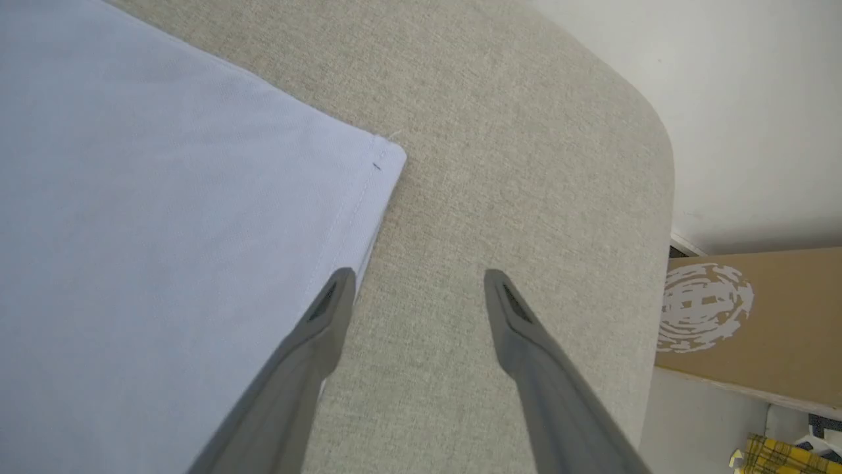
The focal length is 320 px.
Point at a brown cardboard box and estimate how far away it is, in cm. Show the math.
Position in the image: (750, 336)
Edges: (748, 254), (748, 393)
Span in pixels = 393 - 254 = 139 px
Real span ≈ 24.3 cm
Depth = focal length · real span / span in pixels = 320 · 24.3 / 139 = 55.9 cm
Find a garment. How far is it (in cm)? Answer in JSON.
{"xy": [194, 193], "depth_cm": 13.5}
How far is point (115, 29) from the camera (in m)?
0.132
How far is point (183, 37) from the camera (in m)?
0.142
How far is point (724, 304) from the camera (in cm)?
58.0
